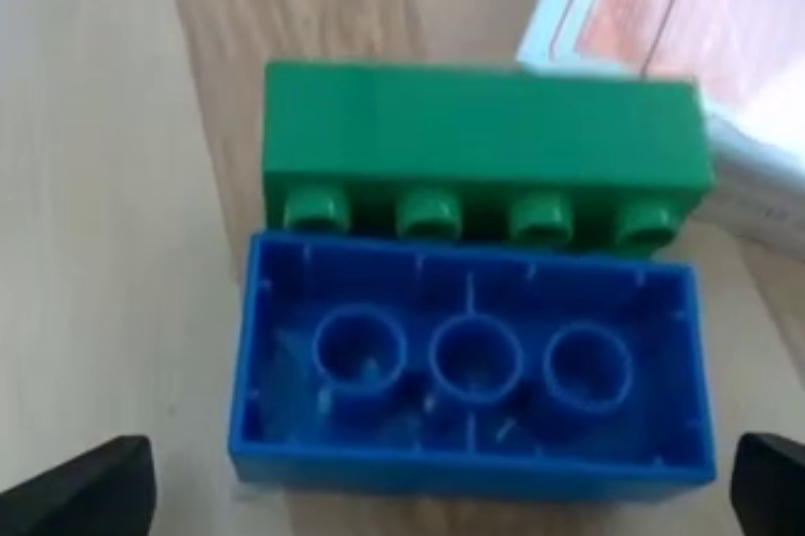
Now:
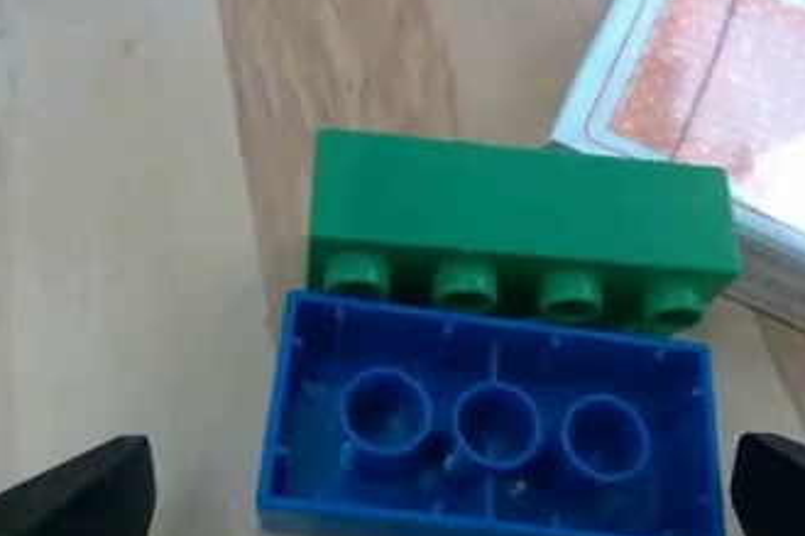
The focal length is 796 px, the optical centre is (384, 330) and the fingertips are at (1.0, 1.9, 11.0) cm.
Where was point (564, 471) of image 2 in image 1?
[547, 403]
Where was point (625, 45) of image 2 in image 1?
out of view
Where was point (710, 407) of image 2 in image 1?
[695, 330]
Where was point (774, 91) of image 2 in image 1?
[746, 5]
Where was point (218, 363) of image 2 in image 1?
[182, 313]
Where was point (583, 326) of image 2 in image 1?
[557, 252]
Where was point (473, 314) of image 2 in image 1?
[444, 246]
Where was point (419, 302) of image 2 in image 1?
[384, 235]
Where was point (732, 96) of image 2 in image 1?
[703, 11]
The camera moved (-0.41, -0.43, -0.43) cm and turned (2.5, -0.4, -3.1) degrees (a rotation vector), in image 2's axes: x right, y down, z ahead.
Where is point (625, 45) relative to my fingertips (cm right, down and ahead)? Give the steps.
Match in image 1: out of view, so can't triangulate
Depth by eye ≈ 14.9 cm
Right of the camera = (x − centre x) × depth ÷ focal length = (625 − 384) × 14.9 ÷ 796 = 4.5 cm
Down from the camera = (y − centre y) × depth ÷ focal length = (45 − 330) × 14.9 ÷ 796 = -5.3 cm
Offset = (right, down, depth) − fingertips = (4.5, -5.3, 14.9) − (1.0, 1.9, 11.0) = (3.5, -7.2, 3.9) cm
Is that point where the fingertips would close? no
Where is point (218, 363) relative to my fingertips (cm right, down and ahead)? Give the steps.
Match in image 1: (182, 313)
Lens distortion: small
With the camera's turn undone = (182, 313) rotated by (-2.5, 0.4, 3.1) degrees = (188, 337)
Shift in x = 188 − 218 = -30 px
Pixels from centre = 188 − 384 = -196 px
Depth = (focal length × move right − pixels from centre × move ahead) ÷ shift = (796 × (-0.41) − (-196) × (-0.43)) ÷ (-30) = (-326.36 − 84.28) ÷ (-30) = -410.64 ÷ (-30) = 13.7 cm
Right of the camera = (x − centre x) × depth ÷ focal length = (218 − 384) × 13.7 ÷ 796 = -2.9 cm
Down from the camera = (y − centre y) × depth ÷ focal length = (363 − 330) × 13.7 ÷ 796 = 0.6 cm
Offset = (right, down, depth) − fingertips = (-2.9, 0.6, 13.7) − (1.0, 1.9, 11.0) = (-3.9, -1.3, 2.7) cm
Is that point where the fingertips would close? no
